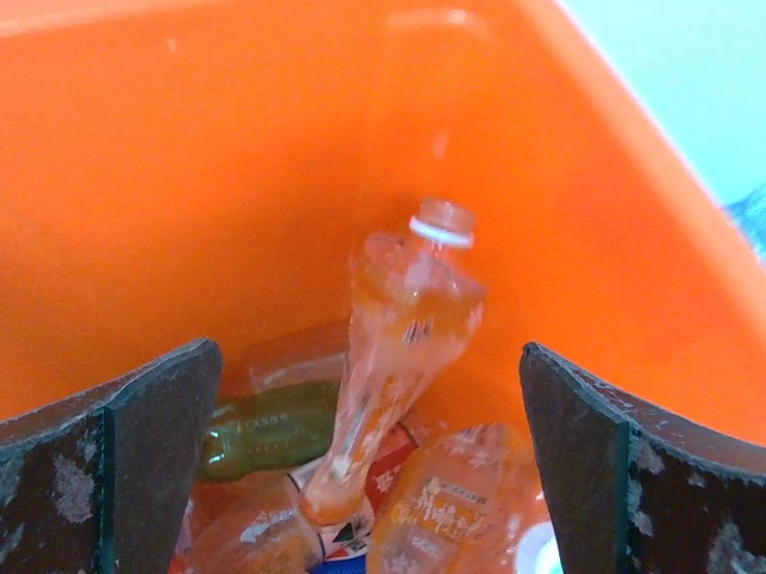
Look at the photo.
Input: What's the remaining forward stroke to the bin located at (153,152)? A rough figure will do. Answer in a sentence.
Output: Along where the gripper points, the separation between its tips and the bin located at (153,152) is 0.11 m.
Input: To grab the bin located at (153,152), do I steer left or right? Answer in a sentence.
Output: To bring the tool in line with the bin located at (153,152), nudge it left.
